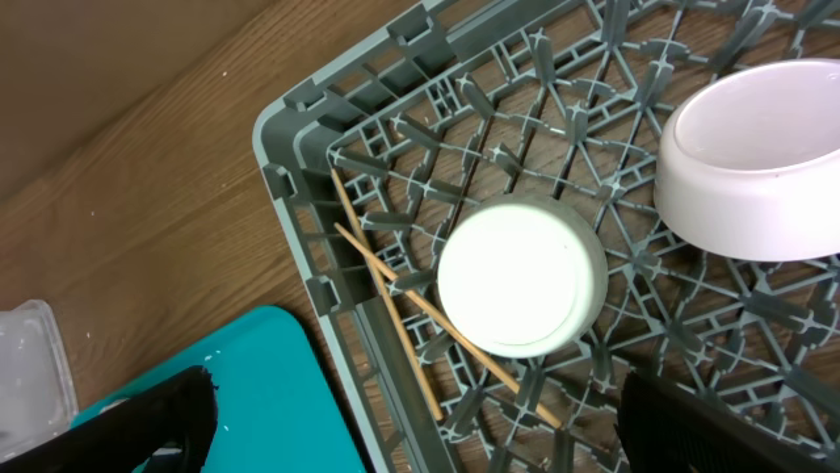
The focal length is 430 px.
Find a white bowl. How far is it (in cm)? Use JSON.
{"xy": [748, 166], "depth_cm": 20.7}
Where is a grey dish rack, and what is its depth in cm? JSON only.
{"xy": [503, 96], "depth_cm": 35.9}
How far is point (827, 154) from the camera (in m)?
0.187
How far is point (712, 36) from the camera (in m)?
0.304
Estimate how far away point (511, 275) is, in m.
0.263
